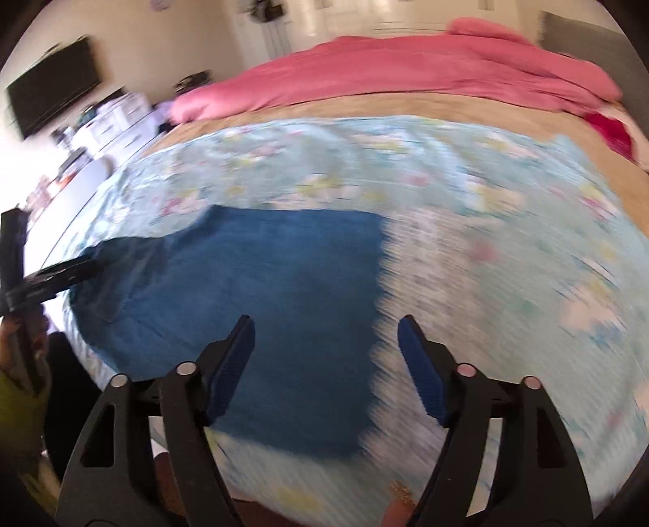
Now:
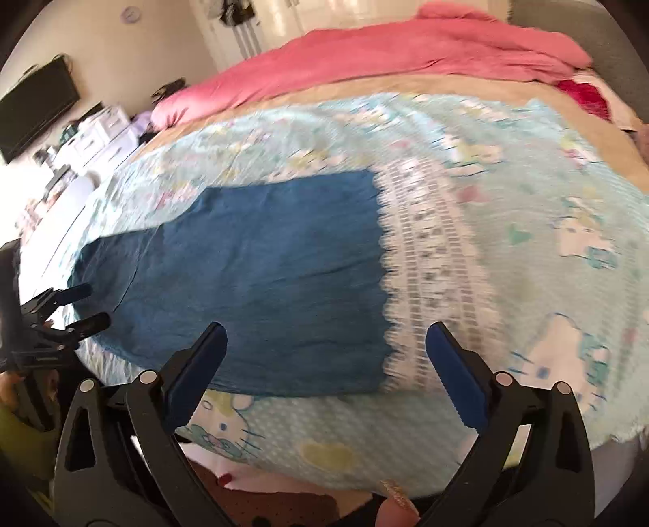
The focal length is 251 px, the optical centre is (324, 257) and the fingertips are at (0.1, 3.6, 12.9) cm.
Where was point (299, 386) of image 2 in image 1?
[277, 439]
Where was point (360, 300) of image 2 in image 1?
[349, 366]
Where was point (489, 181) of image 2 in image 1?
[504, 236]
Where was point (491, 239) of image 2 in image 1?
[496, 310]
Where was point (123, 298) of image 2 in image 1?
[121, 312]
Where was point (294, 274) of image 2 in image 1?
[287, 324]
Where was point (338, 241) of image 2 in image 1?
[336, 295]
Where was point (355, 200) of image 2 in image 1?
[360, 248]
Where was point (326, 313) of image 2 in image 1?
[312, 374]
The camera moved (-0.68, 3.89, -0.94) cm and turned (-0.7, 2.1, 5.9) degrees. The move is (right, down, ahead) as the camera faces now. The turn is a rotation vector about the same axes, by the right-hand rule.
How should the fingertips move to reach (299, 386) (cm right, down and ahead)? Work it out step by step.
Match in image 1: (277, 439)
Lens distortion: too large to triangulate
Estimated depth ≈ 14.2 cm
Right of the camera ≈ -1.6 cm
Down from the camera ≈ 8.1 cm
Offset = (right, down, depth) - fingertips = (-1.6, 8.1, 14.2) - (0.1, 3.6, 12.9) = (-1.7, 4.5, 1.3) cm
Would the fingertips close on that exact spot? no
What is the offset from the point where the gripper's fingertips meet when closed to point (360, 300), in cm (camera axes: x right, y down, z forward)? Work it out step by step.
Match in image 1: (349, 366)
Lens distortion: too large to triangulate
Estimated depth ≈ 16.7 cm
Right of the camera = (x - centre x) · depth / focal length = (360 - 324) · 16.7 / 251 = 2.4 cm
Down from the camera = (y - centre y) · depth / focal length = (300 - 257) · 16.7 / 251 = 2.9 cm
Offset = (right, down, depth) - fingertips = (2.4, 2.9, 16.7) - (0.1, 3.6, 12.9) = (2.3, -0.7, 3.8) cm
Would the fingertips close on that exact spot? no
